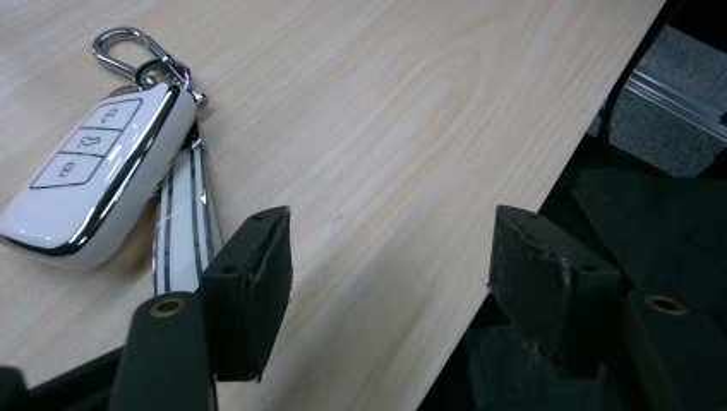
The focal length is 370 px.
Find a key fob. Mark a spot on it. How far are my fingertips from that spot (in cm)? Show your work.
Where the fingertips would meet: pixel (395, 230), depth ≈ 11.4 cm
Key fob: pixel (69, 218), depth ≈ 10.7 cm
Ahead = object depth - fingertip depth = 10.7 - 11.4 = -0.7 cm
Right of the fingertips ≈ -9.5 cm
Down from the fingertips ≈ -0.4 cm
Straight-line distance = √(ahead² + right² + down²) = √((-0.7)² + (-9.5)² + (-0.4)²) = 9.5 cm
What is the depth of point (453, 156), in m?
0.153
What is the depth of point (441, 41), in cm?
18.0
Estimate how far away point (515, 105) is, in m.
0.168
